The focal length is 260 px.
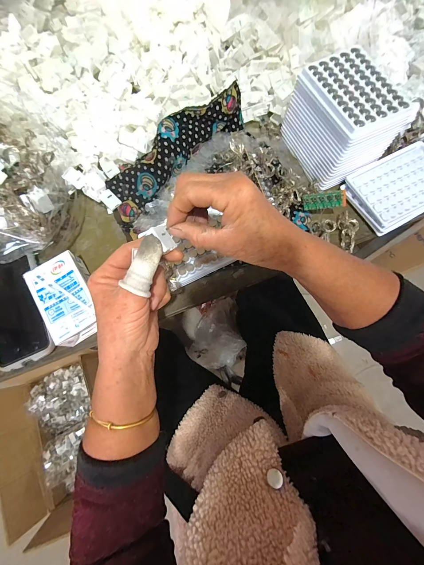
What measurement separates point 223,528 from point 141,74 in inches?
23.89

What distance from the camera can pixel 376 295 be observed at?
0.816 feet

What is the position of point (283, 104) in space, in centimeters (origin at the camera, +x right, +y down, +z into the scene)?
(11.5, -28.5, 40.9)

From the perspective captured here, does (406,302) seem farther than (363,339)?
No

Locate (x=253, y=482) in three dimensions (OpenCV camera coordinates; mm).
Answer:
(40, 193, 246)

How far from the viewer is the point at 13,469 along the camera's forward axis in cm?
68.0

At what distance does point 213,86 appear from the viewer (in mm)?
438

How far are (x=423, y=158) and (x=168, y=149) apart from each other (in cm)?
37.6

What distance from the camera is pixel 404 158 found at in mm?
383

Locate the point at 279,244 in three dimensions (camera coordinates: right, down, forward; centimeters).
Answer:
(5.8, -3.3, 21.8)

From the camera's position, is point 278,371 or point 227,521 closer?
point 227,521

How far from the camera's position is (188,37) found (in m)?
0.459

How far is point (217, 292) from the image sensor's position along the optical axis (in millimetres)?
370

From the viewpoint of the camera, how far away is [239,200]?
19.7 centimetres

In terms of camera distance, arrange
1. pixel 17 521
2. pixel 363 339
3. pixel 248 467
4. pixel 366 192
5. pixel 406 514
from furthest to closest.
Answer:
1. pixel 17 521
2. pixel 366 192
3. pixel 363 339
4. pixel 248 467
5. pixel 406 514

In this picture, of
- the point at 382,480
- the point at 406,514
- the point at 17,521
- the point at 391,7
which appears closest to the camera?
the point at 406,514

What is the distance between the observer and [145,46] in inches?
17.60

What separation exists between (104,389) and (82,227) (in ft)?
0.871

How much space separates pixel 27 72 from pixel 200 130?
0.310 meters

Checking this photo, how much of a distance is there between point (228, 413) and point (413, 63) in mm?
677

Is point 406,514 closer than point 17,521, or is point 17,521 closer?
point 406,514

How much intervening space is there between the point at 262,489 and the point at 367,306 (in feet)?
0.663

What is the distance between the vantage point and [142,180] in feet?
1.212
